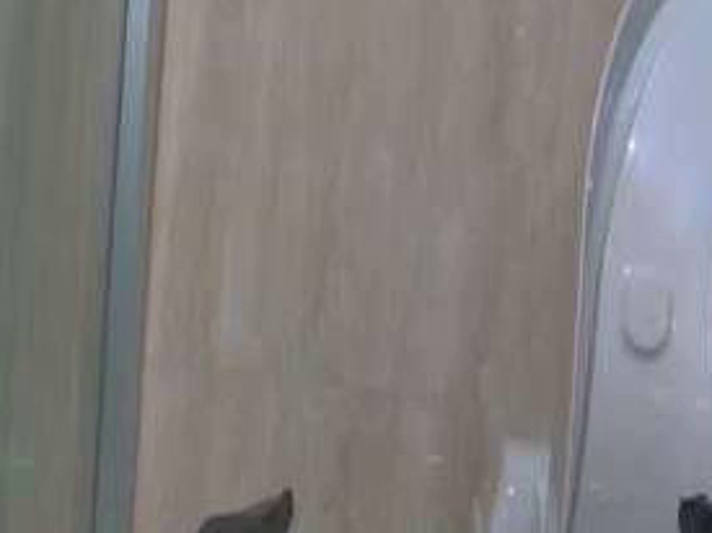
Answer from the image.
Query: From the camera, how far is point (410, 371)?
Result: 93.3 cm.
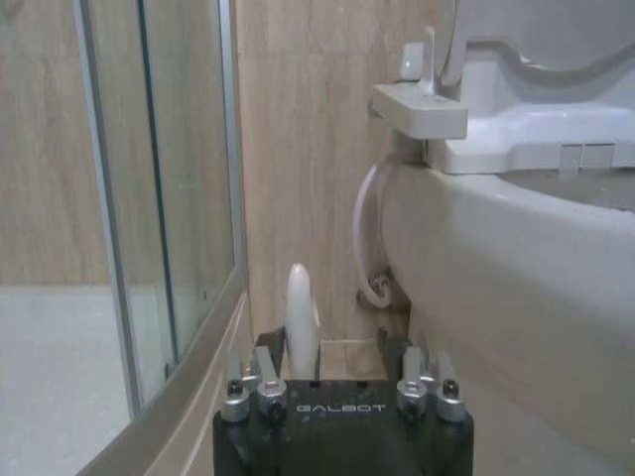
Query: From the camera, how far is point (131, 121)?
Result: 41.9 cm.
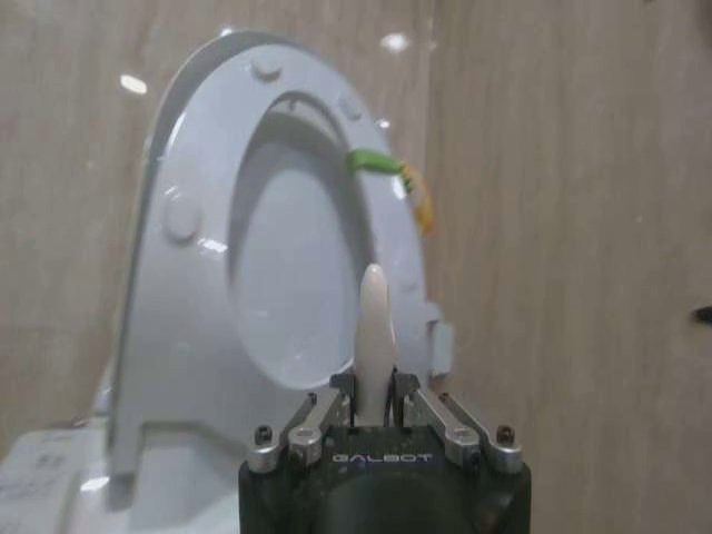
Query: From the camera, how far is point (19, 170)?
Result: 59.3 cm.
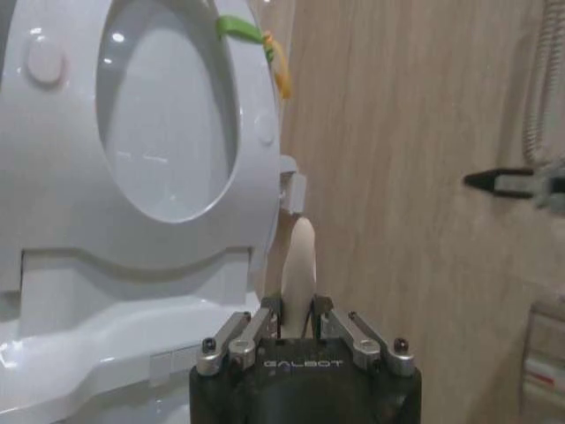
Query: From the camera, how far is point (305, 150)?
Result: 92.0 cm.
